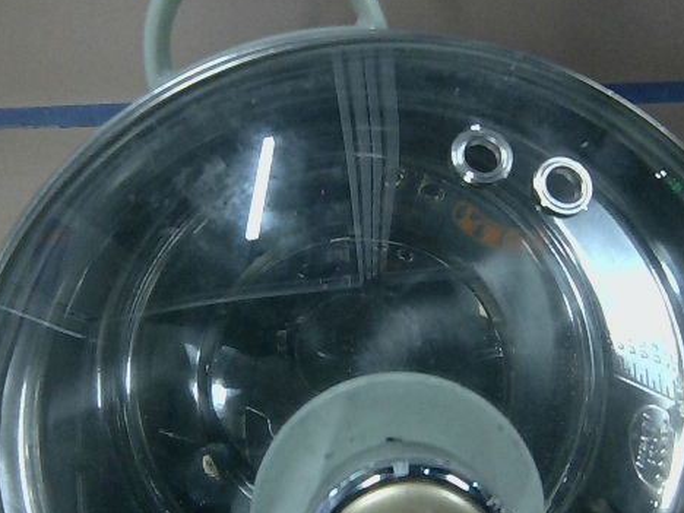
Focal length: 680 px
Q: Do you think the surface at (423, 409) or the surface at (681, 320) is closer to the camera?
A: surface at (423, 409)
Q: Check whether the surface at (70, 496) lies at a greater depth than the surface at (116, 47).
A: No.
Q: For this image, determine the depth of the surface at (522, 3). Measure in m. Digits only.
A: 0.318
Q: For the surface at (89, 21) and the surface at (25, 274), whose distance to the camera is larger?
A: surface at (89, 21)
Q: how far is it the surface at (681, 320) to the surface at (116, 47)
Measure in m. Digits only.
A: 0.261
